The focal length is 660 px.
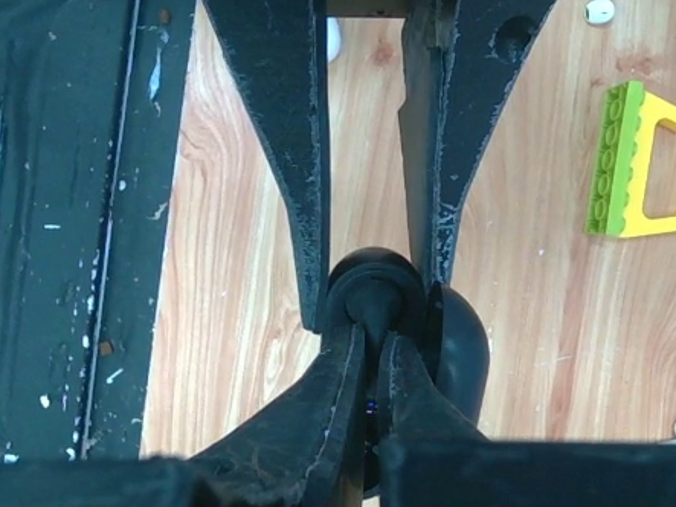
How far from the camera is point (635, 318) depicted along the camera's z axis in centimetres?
42.4

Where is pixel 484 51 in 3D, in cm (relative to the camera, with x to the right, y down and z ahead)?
(2.6, -3.5, 11.3)

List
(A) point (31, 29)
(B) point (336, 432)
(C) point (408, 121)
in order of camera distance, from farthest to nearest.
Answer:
(A) point (31, 29) → (C) point (408, 121) → (B) point (336, 432)

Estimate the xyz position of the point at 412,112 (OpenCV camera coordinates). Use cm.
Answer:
(1.7, -3.2, 14.8)

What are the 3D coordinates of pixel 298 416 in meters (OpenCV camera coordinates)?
(-0.005, 0.024, 0.095)

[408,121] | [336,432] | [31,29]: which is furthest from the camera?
[31,29]

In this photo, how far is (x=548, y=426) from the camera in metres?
0.42

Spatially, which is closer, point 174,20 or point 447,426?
point 447,426

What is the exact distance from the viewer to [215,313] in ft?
1.35

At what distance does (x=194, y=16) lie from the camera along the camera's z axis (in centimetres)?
40.4

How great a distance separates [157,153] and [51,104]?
0.213 feet

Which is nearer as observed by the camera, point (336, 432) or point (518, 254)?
point (336, 432)

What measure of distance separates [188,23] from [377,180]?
149mm

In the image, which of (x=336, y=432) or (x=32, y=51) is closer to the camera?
(x=336, y=432)

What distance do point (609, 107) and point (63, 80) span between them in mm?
336

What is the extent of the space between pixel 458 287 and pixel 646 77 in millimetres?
187

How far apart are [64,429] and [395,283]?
0.33 m

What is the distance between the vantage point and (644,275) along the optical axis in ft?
1.39

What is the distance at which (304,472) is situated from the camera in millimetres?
73

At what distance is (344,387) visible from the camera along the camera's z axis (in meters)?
0.11

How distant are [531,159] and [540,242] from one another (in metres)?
0.05

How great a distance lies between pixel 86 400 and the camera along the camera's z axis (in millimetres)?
414

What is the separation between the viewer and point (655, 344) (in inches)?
16.74
